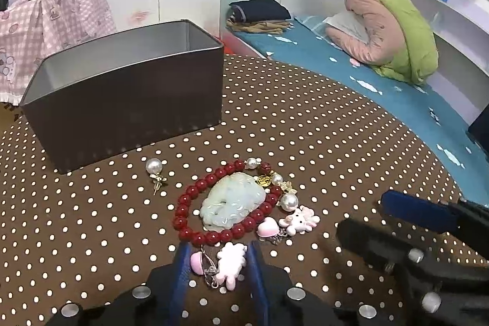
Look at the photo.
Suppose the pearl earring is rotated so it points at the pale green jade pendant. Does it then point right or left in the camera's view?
right

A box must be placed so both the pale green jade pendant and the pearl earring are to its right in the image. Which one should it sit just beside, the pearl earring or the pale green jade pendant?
the pearl earring

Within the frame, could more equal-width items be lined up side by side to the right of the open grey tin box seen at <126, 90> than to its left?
yes

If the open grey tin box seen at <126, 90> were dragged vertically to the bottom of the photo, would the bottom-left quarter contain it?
yes

